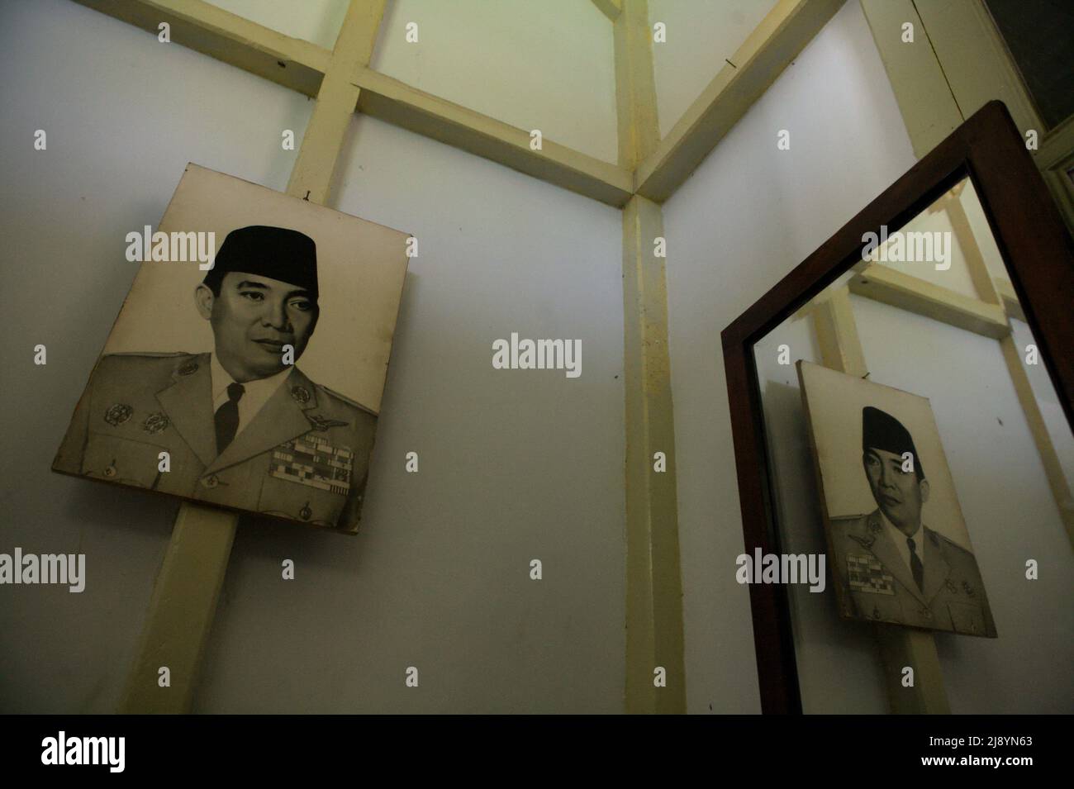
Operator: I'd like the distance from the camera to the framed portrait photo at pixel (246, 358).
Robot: Close to 125.9 centimeters.
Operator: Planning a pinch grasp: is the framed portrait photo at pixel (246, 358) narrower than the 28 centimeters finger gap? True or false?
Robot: False
